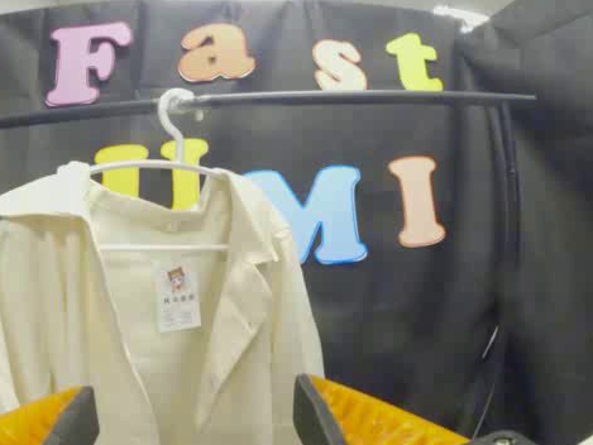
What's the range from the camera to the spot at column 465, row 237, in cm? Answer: 127.8
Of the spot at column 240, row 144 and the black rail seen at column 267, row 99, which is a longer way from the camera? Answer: spot at column 240, row 144
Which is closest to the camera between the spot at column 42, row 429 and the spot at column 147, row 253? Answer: spot at column 42, row 429
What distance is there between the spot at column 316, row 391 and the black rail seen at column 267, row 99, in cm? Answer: 37.9
